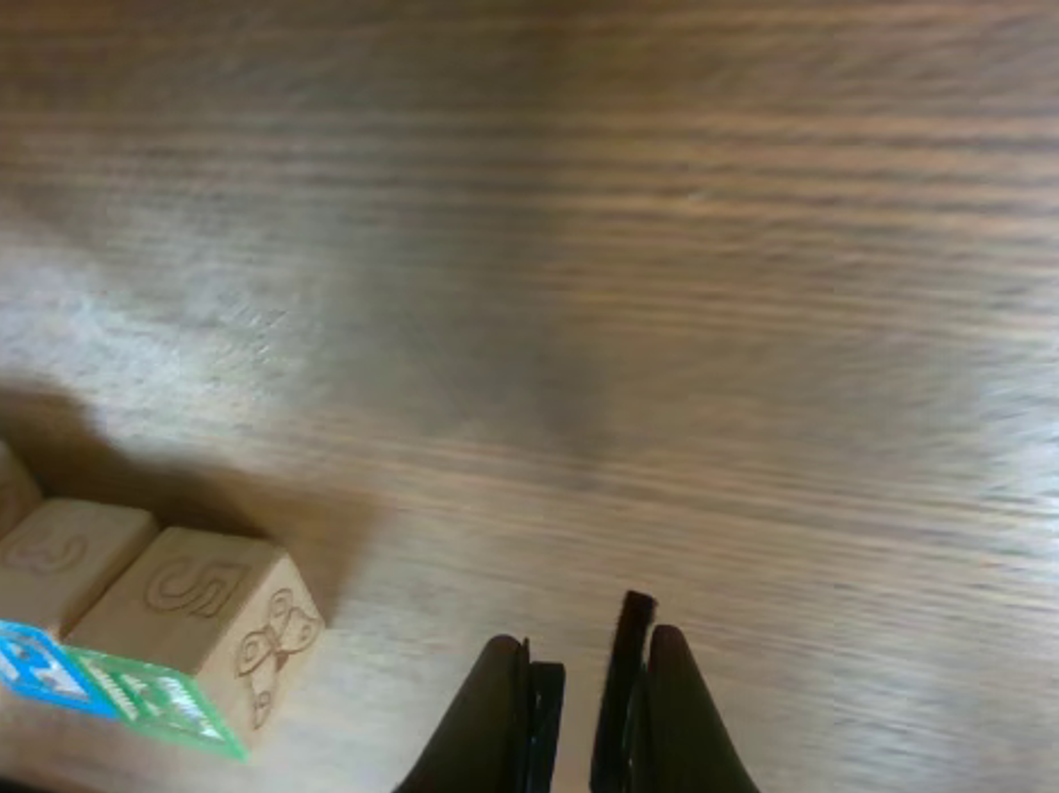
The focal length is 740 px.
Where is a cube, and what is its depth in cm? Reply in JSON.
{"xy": [192, 644], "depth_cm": 13.3}
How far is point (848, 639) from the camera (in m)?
0.12
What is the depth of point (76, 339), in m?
0.13
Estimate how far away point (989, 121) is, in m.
0.07
